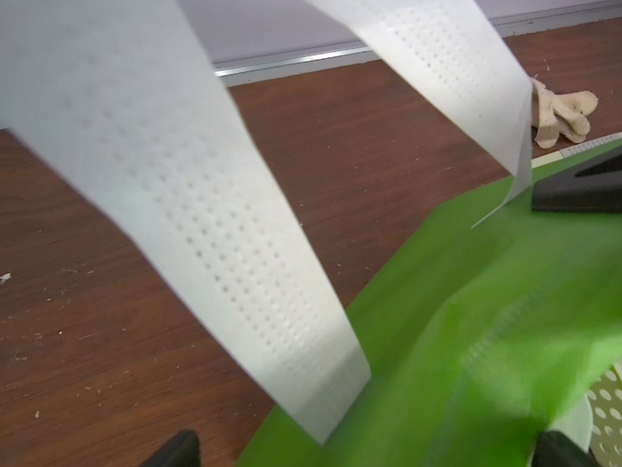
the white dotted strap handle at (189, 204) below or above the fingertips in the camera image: above
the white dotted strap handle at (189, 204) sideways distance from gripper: 3.1cm to the left
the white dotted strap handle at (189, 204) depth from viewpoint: 6.1cm
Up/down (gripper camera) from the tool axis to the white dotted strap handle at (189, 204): up
